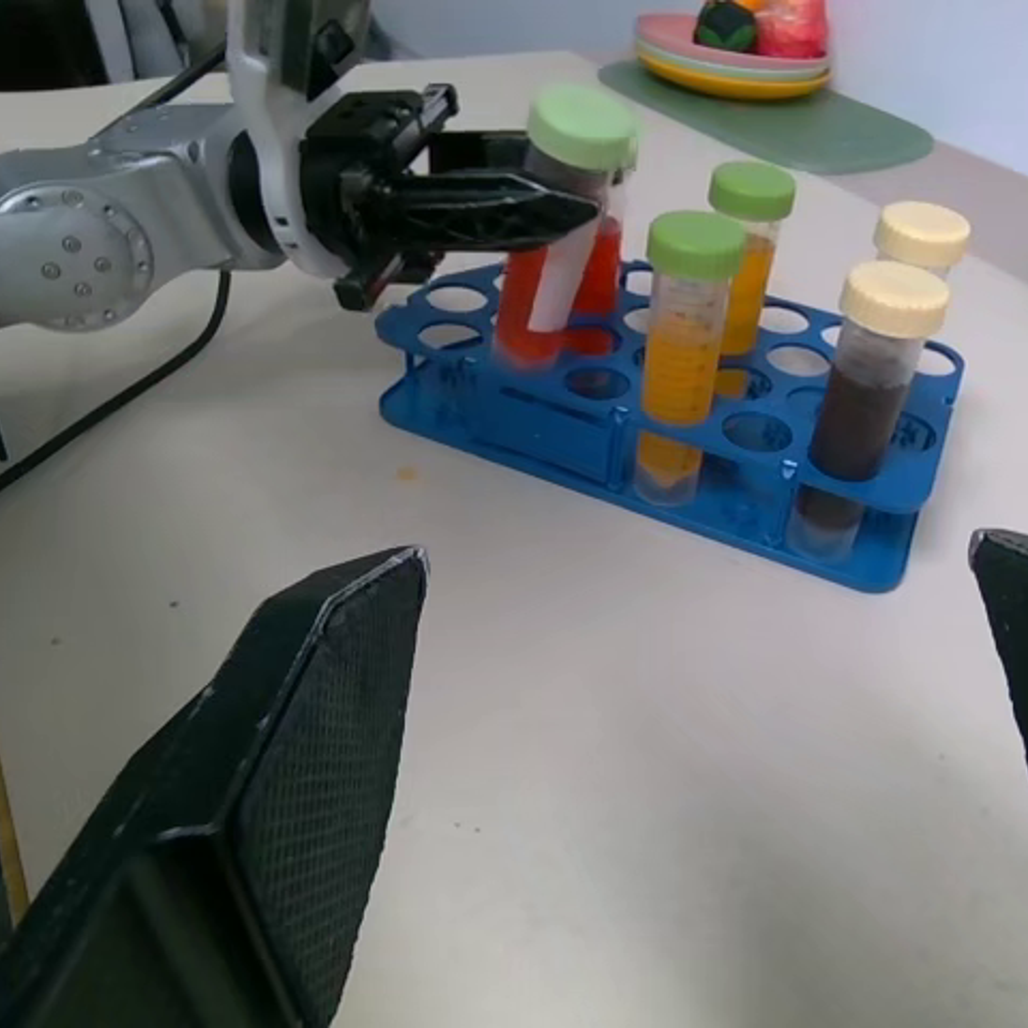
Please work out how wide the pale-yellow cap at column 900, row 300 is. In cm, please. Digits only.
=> 3.0
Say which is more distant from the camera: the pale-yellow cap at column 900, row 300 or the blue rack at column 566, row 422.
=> blue rack
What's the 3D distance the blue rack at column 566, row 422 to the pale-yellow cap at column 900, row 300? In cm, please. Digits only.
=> 14.0
